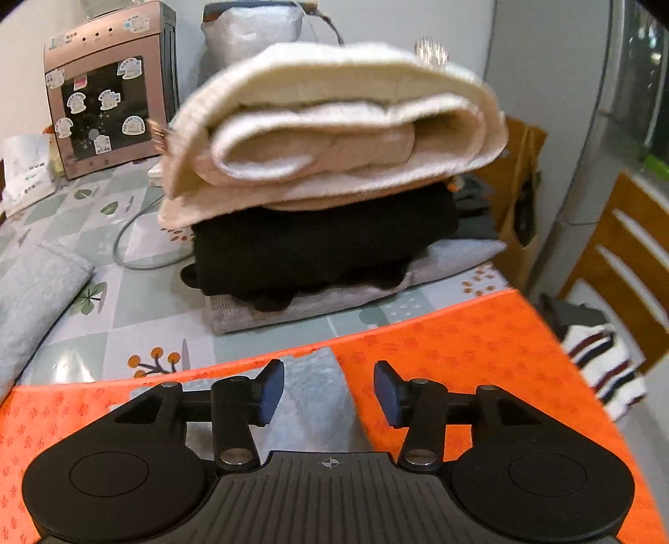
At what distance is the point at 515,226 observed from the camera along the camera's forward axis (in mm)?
624

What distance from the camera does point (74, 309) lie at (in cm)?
24.4

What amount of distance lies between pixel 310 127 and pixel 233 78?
0.05 m

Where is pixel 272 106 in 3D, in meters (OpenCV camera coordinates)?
(-0.030, -0.095, 0.138)

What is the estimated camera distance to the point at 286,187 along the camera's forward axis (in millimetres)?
177

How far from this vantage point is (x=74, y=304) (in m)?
0.25

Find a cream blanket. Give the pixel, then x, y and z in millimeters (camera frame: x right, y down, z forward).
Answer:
(335, 126), at (2, -86, 147)

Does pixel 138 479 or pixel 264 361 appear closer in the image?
pixel 138 479

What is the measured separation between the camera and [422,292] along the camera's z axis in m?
0.29

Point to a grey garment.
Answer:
(38, 293)

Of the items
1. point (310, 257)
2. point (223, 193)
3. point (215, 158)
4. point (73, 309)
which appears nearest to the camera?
point (215, 158)

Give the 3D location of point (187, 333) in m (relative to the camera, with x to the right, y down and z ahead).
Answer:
(-0.120, 0.036, 0.240)

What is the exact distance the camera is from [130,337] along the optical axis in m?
0.23

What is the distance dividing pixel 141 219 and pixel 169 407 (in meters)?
0.38

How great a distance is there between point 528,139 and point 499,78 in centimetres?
46.7

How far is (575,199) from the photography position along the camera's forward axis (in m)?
0.71

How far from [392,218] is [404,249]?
0.093 feet

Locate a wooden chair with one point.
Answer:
(619, 260)

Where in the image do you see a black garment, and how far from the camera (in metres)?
[326, 247], 0.211 metres

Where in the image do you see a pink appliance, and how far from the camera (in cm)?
(105, 92), 40.0 cm

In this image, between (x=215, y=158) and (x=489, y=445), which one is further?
(x=215, y=158)

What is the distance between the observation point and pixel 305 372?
0.616ft
